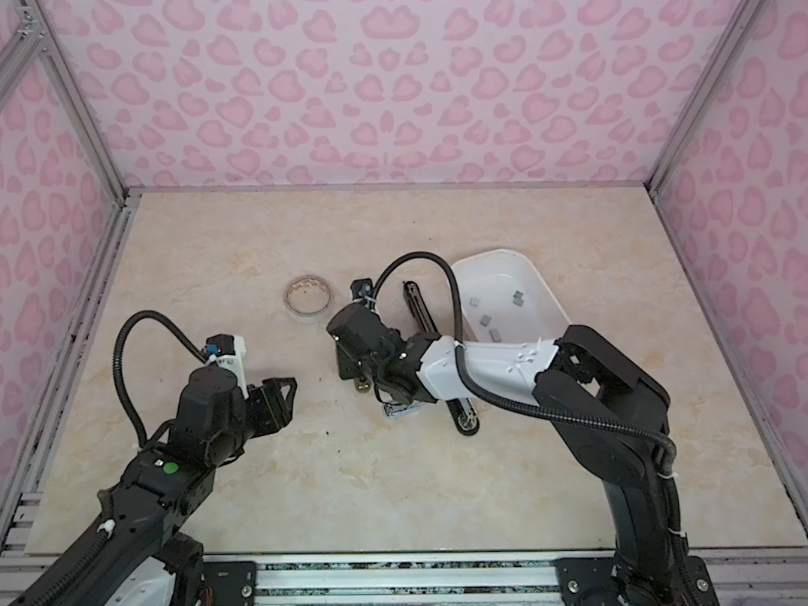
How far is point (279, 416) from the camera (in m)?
0.753
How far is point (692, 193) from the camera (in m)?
1.150
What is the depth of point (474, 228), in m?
1.161
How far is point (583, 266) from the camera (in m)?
1.100
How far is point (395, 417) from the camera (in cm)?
90.2
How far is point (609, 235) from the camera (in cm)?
114.6
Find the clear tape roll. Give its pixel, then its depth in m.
(307, 295), 1.056 m
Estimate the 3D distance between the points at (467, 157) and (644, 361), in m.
0.523
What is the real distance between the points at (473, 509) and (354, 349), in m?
0.311
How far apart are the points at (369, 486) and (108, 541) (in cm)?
41.5
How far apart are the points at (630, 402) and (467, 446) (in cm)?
39.9
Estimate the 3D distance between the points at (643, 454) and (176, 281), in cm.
85.4
